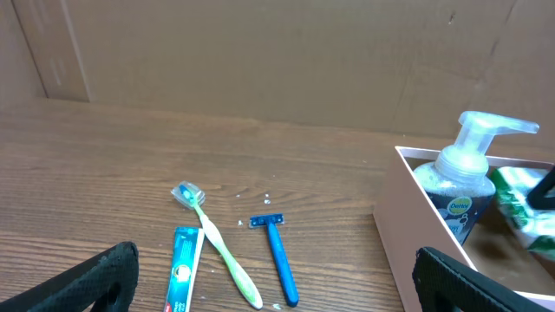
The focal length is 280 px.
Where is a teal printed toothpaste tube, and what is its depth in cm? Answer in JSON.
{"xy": [189, 235], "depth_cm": 30.3}
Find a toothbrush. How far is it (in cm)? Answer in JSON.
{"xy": [186, 195], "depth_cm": 34.7}
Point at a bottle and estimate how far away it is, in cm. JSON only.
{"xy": [457, 185], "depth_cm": 26.8}
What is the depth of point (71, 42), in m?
0.553
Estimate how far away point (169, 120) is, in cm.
58.1
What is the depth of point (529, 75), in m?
0.547
